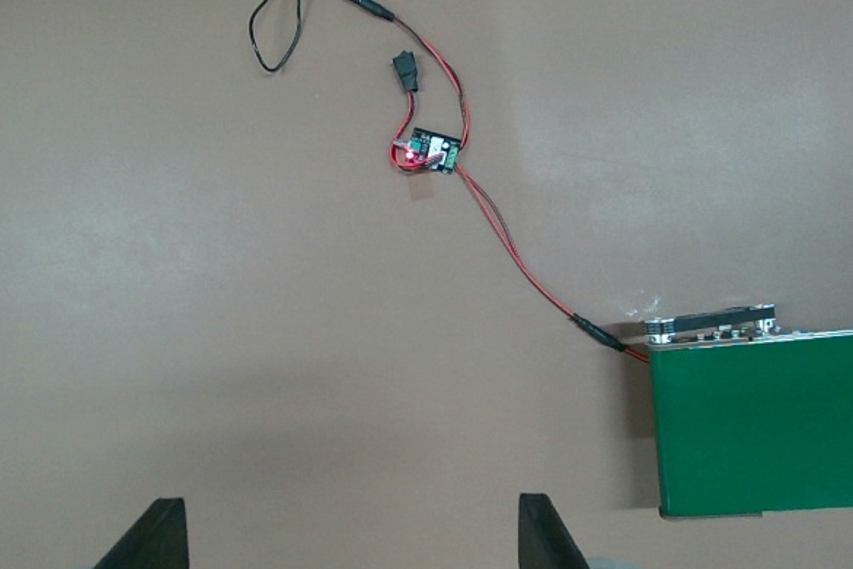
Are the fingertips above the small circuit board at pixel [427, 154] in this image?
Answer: No
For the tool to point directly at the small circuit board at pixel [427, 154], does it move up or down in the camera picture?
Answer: Up
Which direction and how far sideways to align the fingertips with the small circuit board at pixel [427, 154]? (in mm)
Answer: 44 millimeters right
